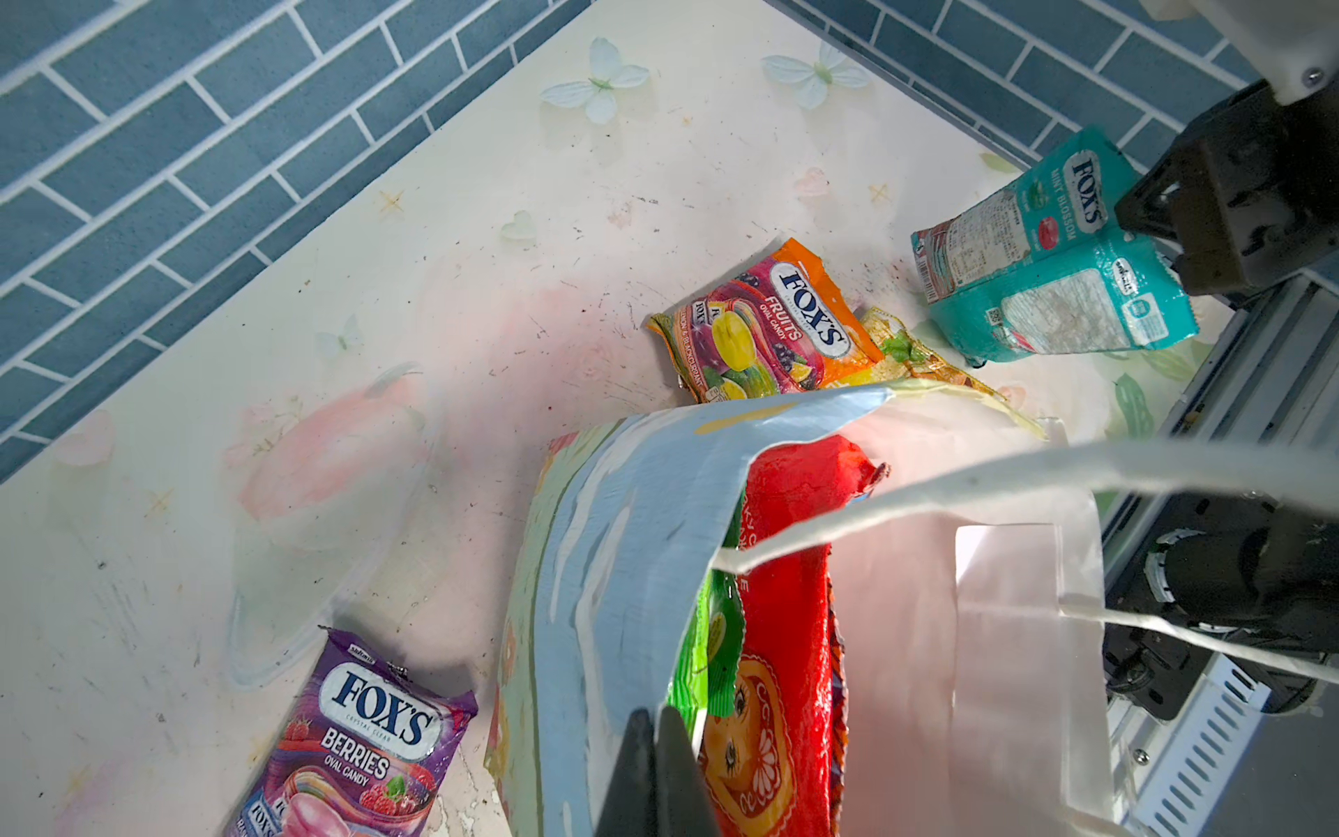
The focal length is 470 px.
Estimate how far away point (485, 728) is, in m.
0.351
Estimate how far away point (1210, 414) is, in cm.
40.3
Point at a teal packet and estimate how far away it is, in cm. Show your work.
Pixel: (1039, 280)
Edge pixels: (932, 318), (1135, 234)
Size in the image = √((1135 − 932)² + (318 − 234)²) = 220 px
Physical size ≈ 14.5 cm
Depth = focal length × physical size ÷ size in the image = 470 × 14.5 ÷ 220 = 31.0 cm
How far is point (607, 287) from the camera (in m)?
0.439
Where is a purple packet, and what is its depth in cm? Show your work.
Pixel: (360, 757)
Edge pixels: (283, 732), (430, 805)
Size in the image = √((430 − 283)² + (805 − 732)²) = 164 px
Physical size ≈ 11.9 cm
Depth = focal length × physical size ÷ size in the image = 470 × 11.9 ÷ 164 = 34.1 cm
